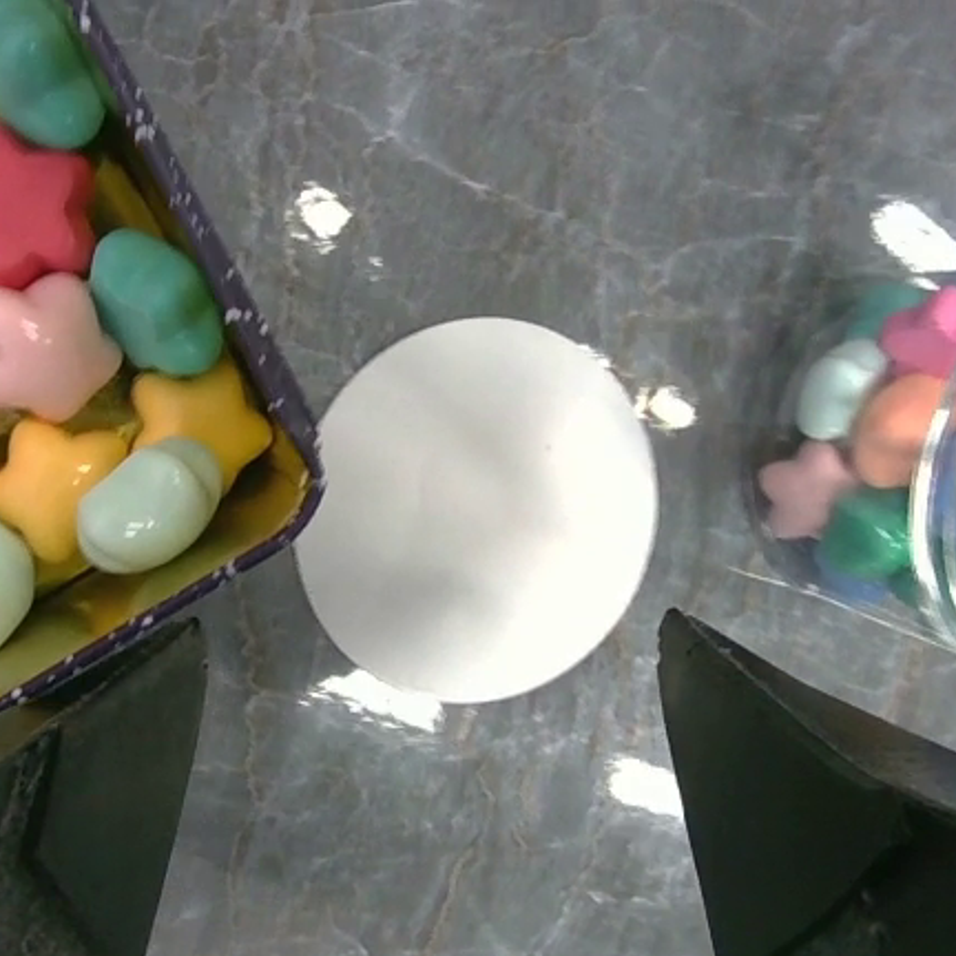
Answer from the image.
Horizontal alignment with the jar requires moving which way, left or right?
Answer: right
What's the forward offset of the jar from the fingertips along the tool axis? Round it. Don't use digits.
Answer: three centimetres
Straight-line distance, gripper fingertips to the white disc? Round it. Don't use digits.
Answer: four centimetres
